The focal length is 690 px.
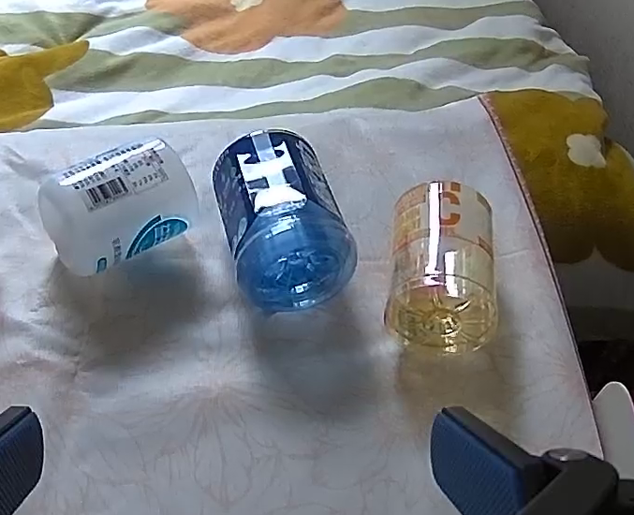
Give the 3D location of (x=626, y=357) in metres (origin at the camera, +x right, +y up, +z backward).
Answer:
(0.375, -0.119, -0.781)

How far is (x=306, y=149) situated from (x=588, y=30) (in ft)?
3.057

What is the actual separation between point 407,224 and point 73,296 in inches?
7.47

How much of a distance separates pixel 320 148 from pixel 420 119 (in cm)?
8.6

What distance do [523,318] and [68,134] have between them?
0.335 m

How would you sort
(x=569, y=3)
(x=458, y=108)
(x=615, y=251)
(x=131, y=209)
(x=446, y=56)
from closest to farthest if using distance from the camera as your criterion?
(x=131, y=209), (x=458, y=108), (x=615, y=251), (x=446, y=56), (x=569, y=3)

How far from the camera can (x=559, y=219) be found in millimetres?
648

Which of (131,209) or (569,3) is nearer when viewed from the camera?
(131,209)

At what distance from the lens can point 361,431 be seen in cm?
34.4

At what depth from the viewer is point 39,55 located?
81.6 centimetres

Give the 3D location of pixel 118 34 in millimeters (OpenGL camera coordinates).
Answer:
(-259, 299, -870)

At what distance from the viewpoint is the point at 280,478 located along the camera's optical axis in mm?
322

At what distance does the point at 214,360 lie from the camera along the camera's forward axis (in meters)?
0.362

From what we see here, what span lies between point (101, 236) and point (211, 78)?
1.682 ft

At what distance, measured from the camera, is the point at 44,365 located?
0.345 metres

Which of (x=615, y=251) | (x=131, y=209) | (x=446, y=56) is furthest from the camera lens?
(x=446, y=56)

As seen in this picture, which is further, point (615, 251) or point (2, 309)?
point (615, 251)

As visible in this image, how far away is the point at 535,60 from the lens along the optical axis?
0.850 metres

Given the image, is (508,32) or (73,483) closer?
(73,483)

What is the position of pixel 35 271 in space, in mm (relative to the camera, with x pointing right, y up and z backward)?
(-164, -8, -385)

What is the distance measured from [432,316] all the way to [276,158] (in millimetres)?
120

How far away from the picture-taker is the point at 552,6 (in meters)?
1.222

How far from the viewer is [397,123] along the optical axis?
0.509 meters
